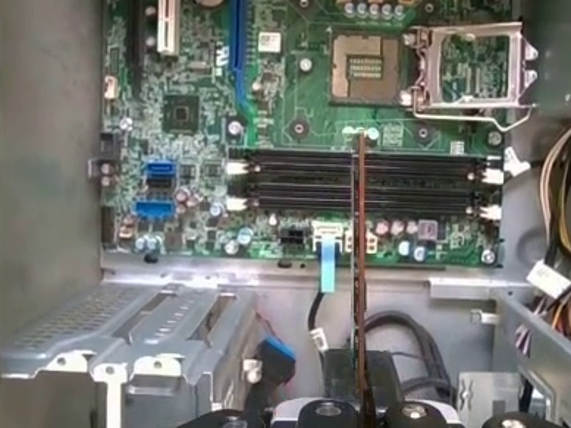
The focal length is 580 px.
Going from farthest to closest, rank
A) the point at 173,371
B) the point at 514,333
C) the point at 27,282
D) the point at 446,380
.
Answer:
the point at 446,380 → the point at 514,333 → the point at 27,282 → the point at 173,371

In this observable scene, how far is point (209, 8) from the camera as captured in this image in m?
0.344

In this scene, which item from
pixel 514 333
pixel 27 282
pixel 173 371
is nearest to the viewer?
pixel 173 371

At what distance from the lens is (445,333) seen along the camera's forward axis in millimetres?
373

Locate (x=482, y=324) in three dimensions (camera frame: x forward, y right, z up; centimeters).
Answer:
(36.9, 12.7, -7.1)

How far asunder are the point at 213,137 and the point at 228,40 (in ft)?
0.194

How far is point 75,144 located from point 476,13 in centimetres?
24.5

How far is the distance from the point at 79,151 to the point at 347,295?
0.182 metres

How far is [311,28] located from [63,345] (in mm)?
220

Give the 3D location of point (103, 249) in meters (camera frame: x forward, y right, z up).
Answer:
(0.369, -0.113, -0.022)

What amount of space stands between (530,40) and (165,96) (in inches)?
8.64

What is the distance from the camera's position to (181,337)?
26.5 centimetres

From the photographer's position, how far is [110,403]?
232 mm

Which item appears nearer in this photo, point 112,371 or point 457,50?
point 112,371

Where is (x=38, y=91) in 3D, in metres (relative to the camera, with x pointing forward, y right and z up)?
(0.287, -0.120, 0.060)

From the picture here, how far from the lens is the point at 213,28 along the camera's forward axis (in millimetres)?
348

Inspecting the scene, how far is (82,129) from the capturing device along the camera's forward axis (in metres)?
0.336

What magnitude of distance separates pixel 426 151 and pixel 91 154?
200 millimetres

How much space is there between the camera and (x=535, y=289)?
0.345 m

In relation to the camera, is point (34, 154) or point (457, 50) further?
point (457, 50)

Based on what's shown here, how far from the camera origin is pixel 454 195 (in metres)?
0.344

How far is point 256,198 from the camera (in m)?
0.350

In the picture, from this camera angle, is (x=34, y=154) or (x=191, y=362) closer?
(x=191, y=362)
